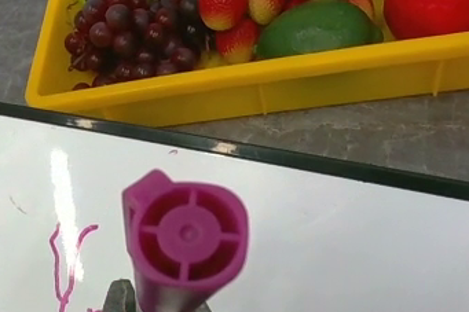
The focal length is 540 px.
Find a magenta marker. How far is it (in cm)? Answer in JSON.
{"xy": [186, 227], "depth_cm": 6.4}
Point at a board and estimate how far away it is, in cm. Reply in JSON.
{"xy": [387, 282], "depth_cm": 17.3}
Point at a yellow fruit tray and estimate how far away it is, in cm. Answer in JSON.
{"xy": [394, 69], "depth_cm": 37.5}
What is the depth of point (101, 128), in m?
0.22
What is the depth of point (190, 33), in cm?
45.4
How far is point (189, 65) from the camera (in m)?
0.44
